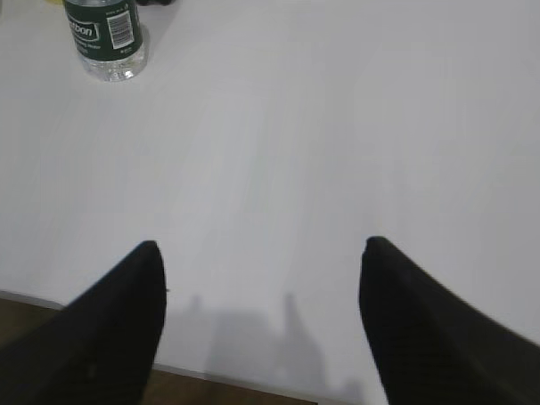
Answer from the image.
point (292, 4)-point (165, 166) closer to camera ... point (165, 166)
point (44, 3)-point (412, 316) closer to camera ... point (412, 316)
point (229, 131)-point (175, 240) closer to camera ... point (175, 240)
